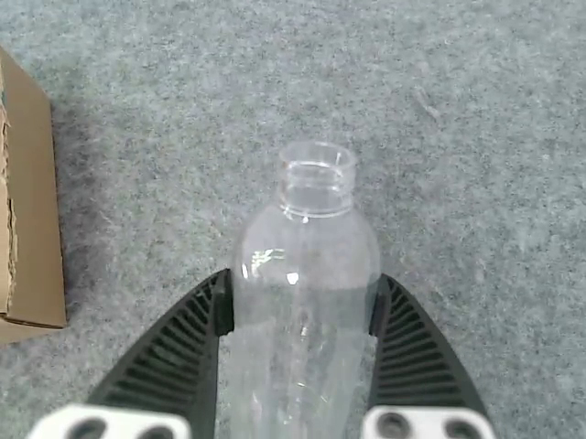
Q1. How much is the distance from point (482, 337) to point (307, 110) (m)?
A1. Approx. 0.180 metres.

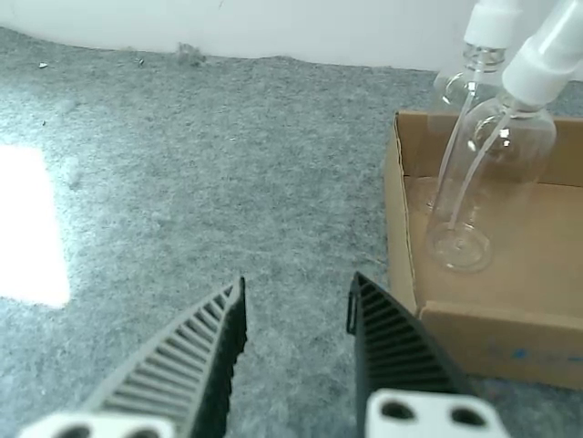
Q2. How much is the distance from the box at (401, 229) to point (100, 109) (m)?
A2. Approx. 0.303 metres.

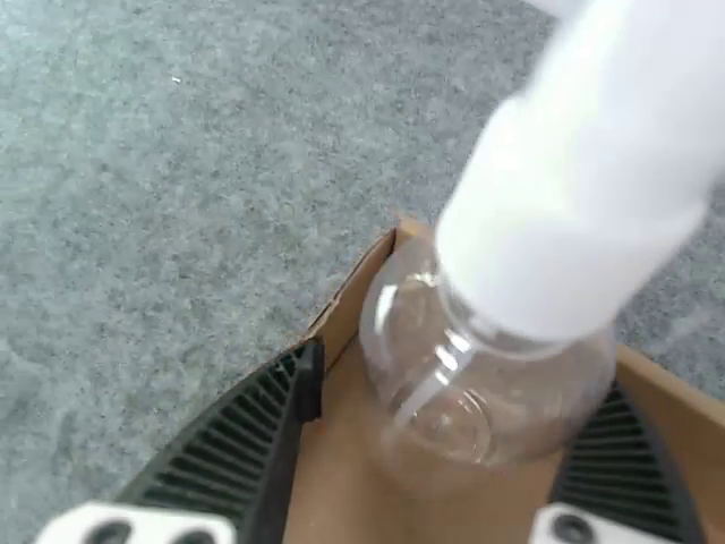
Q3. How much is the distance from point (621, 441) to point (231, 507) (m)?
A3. Approx. 0.068 metres.

